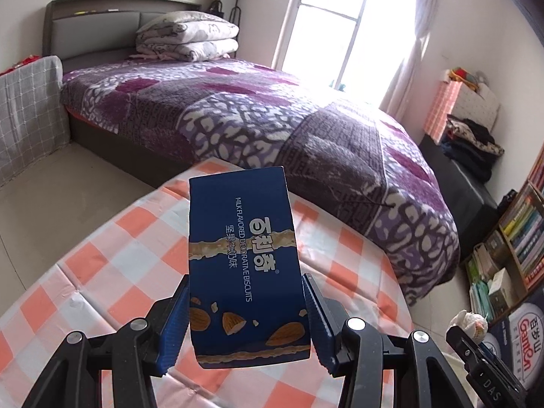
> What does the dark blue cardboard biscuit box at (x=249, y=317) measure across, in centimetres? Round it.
approximately 5 centimetres
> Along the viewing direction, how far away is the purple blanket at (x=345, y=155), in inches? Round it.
approximately 20 inches
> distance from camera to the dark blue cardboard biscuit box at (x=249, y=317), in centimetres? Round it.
approximately 10 centimetres
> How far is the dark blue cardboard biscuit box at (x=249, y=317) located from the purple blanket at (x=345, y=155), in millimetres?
approximately 517 millimetres
